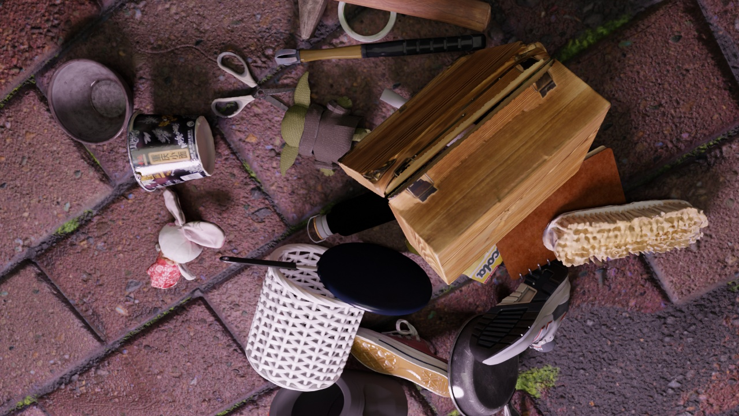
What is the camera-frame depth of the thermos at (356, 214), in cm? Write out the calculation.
Opposite edges: (307, 230), (388, 203)
Physical size across the line of sight ≈ 15.2 cm
Size in pixels = √((388 − 307)² + (230 − 203)²) = 85 px
Focal length ≈ 530 px
Depth = focal length × physical size ÷ size in pixels = 530 × 15.2 ÷ 85 = 94.8 cm
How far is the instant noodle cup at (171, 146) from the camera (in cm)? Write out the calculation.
Opposite edges: (127, 149), (215, 149)
Physical size across the line of sight ≈ 15.2 cm
Size in pixels = 215 − 127 = 88 px
Depth = focal length × physical size ÷ size in pixels = 530 × 15.2 ÷ 88 = 91.5 cm
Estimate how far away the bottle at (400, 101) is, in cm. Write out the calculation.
Opposite edges: (380, 96), (459, 139)
Physical size across the line of sight ≈ 15.0 cm
Size in pixels = √((459 − 380)² + (139 − 96)²) = 90 px
Depth = focal length × physical size ÷ size in pixels = 530 × 15.0 ÷ 90 = 88.3 cm
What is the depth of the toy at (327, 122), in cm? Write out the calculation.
Opposite edges: (307, 71), (330, 175)
Physical size across the line of sight ≈ 18.0 cm
Size in pixels = √((330 − 307)² + (175 − 71)²) = 107 px
Depth = focal length × physical size ÷ size in pixels = 530 × 18.0 ÷ 107 = 89.2 cm
